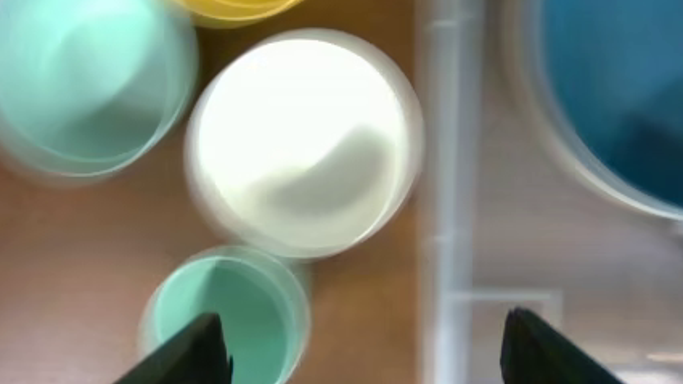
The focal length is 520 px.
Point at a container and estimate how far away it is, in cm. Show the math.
Pixel: (302, 145)
Edge pixels: (223, 227), (389, 61)
Size in the image = √((389 − 223)² + (227 − 61)²) = 235 px
True size ≈ 14.1 cm
Depth = focal length × true size ÷ size in the image = 520 × 14.1 ÷ 235 = 31.2 cm
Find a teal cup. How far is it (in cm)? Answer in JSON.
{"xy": [82, 55], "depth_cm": 32.9}
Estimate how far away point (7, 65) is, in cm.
28.8
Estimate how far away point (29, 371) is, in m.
0.347
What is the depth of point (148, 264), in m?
0.339
